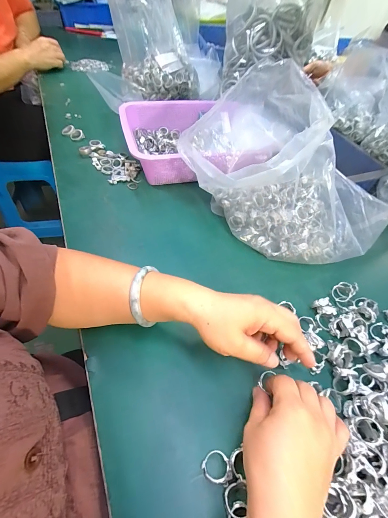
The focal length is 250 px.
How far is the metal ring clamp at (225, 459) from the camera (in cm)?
23.7
